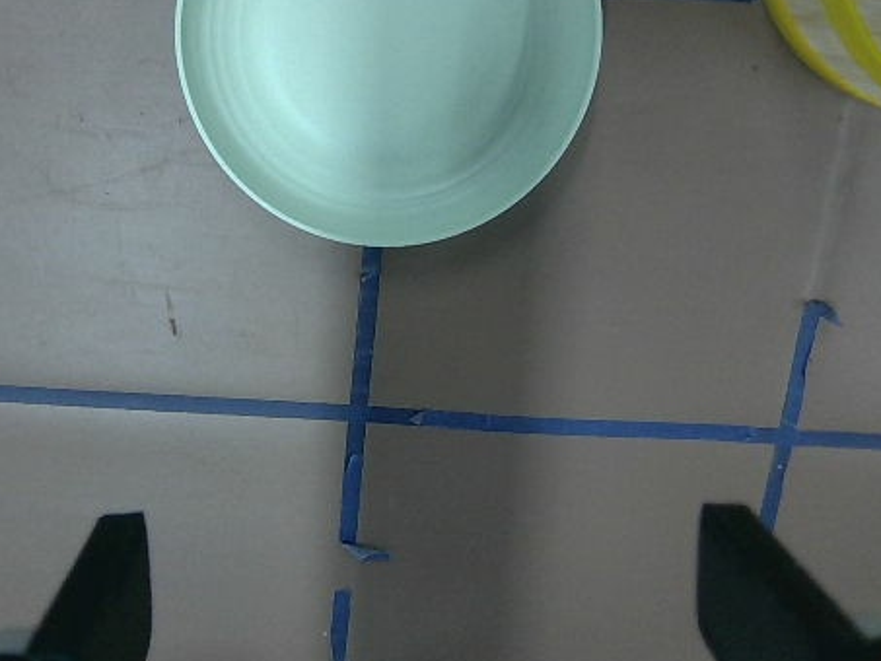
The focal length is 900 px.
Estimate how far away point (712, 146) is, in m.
0.465
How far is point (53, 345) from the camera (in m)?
0.482
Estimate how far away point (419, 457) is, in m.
0.505
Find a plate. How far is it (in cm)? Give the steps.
Location: (387, 34)
Edges: (176, 29), (599, 29)
Apparent size = 599 - 176 = 423 px
Real size ≈ 19.9 cm
Depth = focal length * real size / apparent size = 900 * 19.9 / 423 = 42.3 cm
